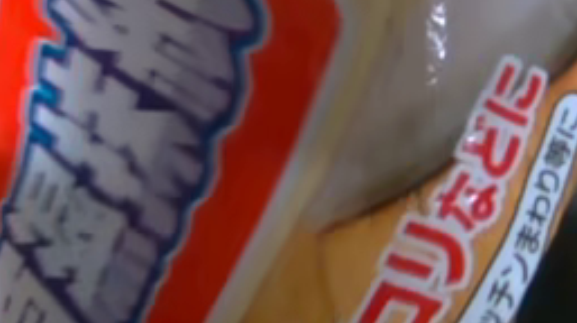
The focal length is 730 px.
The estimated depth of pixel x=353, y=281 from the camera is 0.08 meters.
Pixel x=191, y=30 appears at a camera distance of 0.08 meters.
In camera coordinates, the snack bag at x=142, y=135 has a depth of 0.08 meters.
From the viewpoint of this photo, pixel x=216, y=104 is 0.08 meters away.
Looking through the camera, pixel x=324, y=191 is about 0.08 meters away.
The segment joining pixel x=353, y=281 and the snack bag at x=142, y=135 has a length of 0.03 meters.
